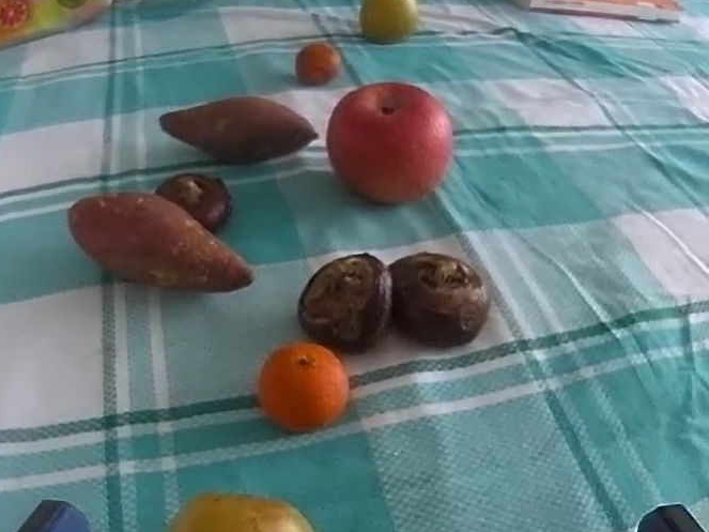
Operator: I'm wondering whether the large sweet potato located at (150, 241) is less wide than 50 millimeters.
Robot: yes
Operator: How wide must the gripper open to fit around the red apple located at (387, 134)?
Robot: 6 centimeters
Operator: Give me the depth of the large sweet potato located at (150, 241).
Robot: 28 centimeters
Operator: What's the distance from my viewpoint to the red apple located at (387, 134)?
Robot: 32 centimeters
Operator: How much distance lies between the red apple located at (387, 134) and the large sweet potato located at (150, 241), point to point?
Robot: 13 centimeters
